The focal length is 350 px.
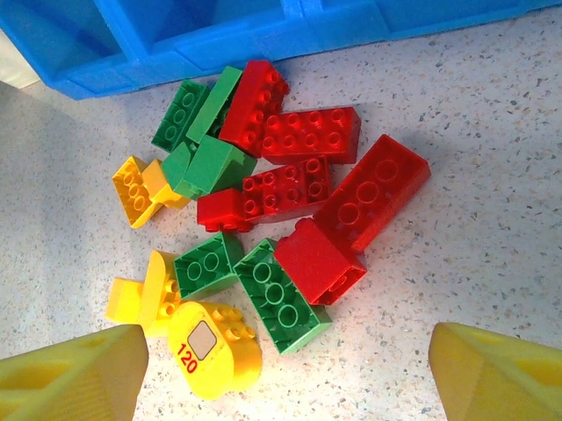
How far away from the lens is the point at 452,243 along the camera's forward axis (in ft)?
0.612

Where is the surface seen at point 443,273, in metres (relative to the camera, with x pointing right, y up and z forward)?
(0.087, -0.032, 0.186)

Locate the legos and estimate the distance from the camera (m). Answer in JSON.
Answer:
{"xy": [281, 202], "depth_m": 0.224}

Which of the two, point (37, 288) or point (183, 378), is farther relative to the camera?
point (37, 288)

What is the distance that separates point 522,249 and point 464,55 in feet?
0.397

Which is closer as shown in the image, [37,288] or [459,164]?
[459,164]

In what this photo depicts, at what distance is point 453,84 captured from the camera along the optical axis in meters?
0.207

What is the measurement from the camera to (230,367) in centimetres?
19.9

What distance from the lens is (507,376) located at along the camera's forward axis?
0.207 feet

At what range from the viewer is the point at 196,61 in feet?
0.896

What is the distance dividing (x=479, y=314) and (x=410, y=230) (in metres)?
0.056

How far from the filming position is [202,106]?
26.6 cm

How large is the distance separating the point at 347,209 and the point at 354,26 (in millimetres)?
112

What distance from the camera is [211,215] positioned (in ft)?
0.769

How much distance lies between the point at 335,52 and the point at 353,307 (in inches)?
7.26

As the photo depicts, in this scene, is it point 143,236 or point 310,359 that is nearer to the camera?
point 310,359

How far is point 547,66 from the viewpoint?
0.185m

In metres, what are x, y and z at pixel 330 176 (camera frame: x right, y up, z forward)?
(0.033, 0.025, 0.232)
